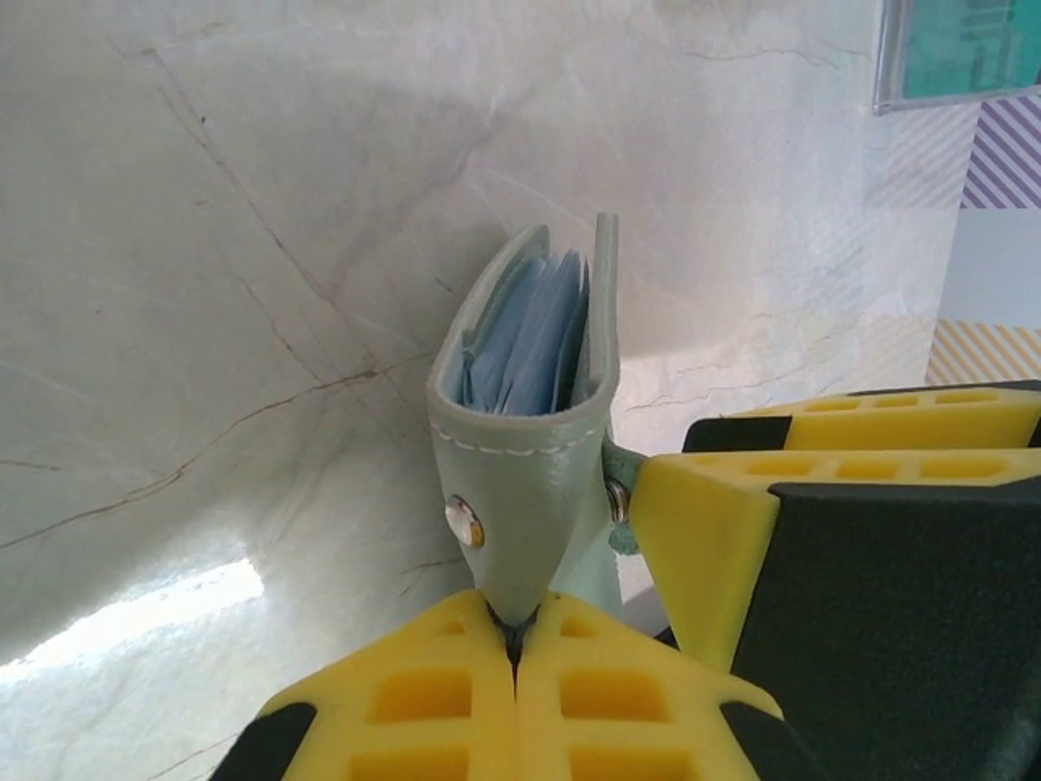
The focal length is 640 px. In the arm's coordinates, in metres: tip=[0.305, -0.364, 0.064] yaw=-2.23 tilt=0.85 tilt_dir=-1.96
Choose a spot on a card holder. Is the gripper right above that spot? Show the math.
Card holder: pixel (524, 448)
Going straight down, the gripper lands at: (344, 541)
Offset right in the image ≈ -0.011 m (measured parallel to the ground, though from here the point appears right of the landing spot)
Offset up in the image ≈ 0.034 m
Image right, in the arm's axes = (cos(yaw), sin(yaw)) = (cos(-2.23), sin(-2.23)) = (-0.612, -0.790)
Image up, in the arm's axes = (-sin(yaw), cos(yaw)) = (0.790, -0.612)
Move = offset right * image right + offset up * image up = -0.011 * (-0.612, -0.790) + 0.034 * (0.790, -0.612) = (0.034, -0.012) m
New position = tip + move = (0.305, -0.364) + (0.034, -0.012) = (0.339, -0.376) m
Distance to move = sqrt(0.034^2 + (-0.012)^2) = 0.036 m
Lined up (within 0.02 m)? 0.036 >= 0.02, so no
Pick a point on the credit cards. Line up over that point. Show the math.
Credit cards: pixel (529, 349)
Going straight down, the gripper lands at: (344, 541)
Offset right in the image ≈ 0.012 m
Offset up in the image ≈ 0.040 m
Image right, in the arm's axes = (cos(yaw), sin(yaw)) = (cos(-2.23), sin(-2.23)) = (-0.612, -0.790)
Image up, in the arm's axes = (-sin(yaw), cos(yaw)) = (0.790, -0.612)
Move = offset right * image right + offset up * image up = 0.012 * (-0.612, -0.790) + 0.040 * (0.790, -0.612) = (0.024, -0.034) m
New position = tip + move = (0.305, -0.364) + (0.024, -0.034) = (0.329, -0.398) m
Distance to move = sqrt(0.024^2 + (-0.034)^2) = 0.042 m
Already lined up (within 0.02 m)? 0.042 >= 0.02, so no
